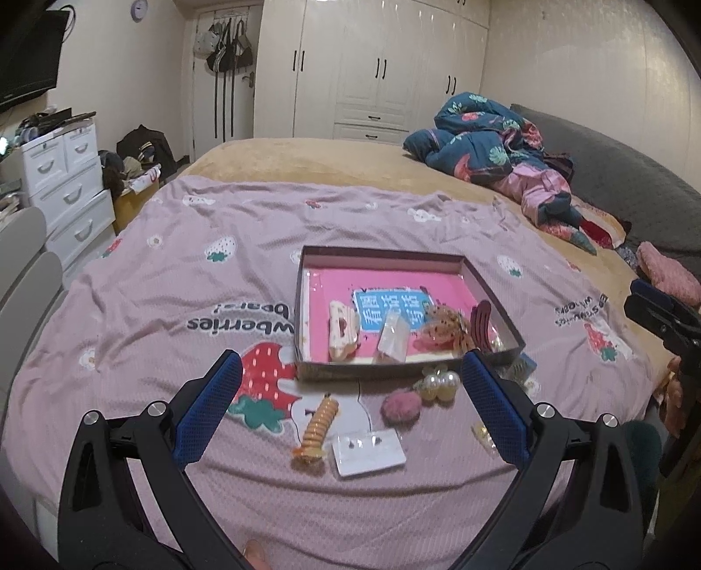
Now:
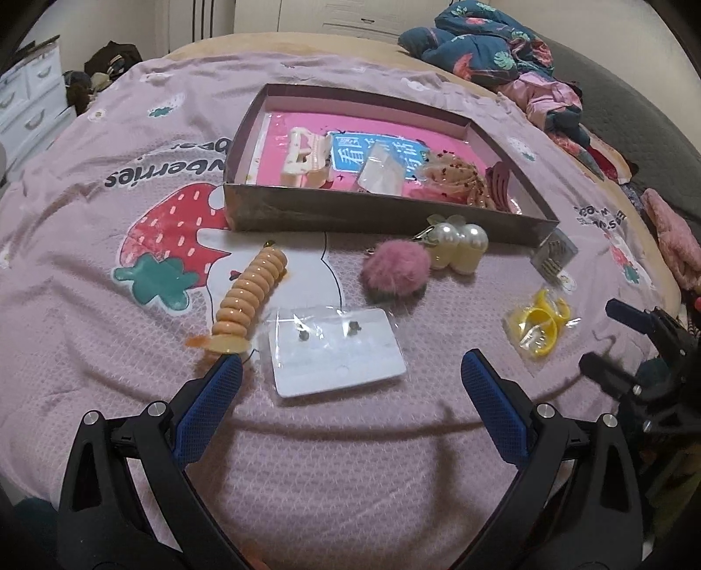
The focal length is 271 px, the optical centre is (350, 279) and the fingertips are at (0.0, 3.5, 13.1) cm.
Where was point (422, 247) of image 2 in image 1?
[416, 394]
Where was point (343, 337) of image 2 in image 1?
[372, 446]
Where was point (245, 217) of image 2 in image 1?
[310, 377]
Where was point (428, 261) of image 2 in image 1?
[420, 402]
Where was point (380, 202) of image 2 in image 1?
[392, 367]
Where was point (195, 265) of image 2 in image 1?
[281, 405]
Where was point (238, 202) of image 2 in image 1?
[306, 370]
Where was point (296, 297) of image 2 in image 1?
[345, 424]
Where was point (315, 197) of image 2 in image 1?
[353, 367]
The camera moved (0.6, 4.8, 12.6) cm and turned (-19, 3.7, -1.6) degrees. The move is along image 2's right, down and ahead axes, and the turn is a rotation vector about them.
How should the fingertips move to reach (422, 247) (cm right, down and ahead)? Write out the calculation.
Same point in image 1: (416, 394)
Lens distortion: too large to triangulate
Estimated depth ~ 15.2 cm
Right of the camera ~ 4.2 cm
Down from the camera ~ -1.9 cm
Offset = (right, down, depth) - fingertips = (4.2, -1.9, 15.2) - (0.0, 3.5, 13.1) = (4.2, -5.4, 2.1) cm
Is that point where the fingertips would close? no
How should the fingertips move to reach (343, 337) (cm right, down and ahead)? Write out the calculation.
Same point in image 1: (372, 446)
Lens distortion: too large to triangulate
Estimated depth ~ 13.5 cm
Right of the camera = (x - centre x) * depth / focal length = (343 - 350) * 13.5 / 271 = -0.3 cm
Down from the camera = (y - centre y) * depth / focal length = (337 - 279) * 13.5 / 271 = 2.9 cm
Offset = (right, down, depth) - fingertips = (-0.3, 2.9, 13.5) - (0.0, 3.5, 13.1) = (-0.3, -0.6, 0.4) cm
Is that point where the fingertips would close? maybe
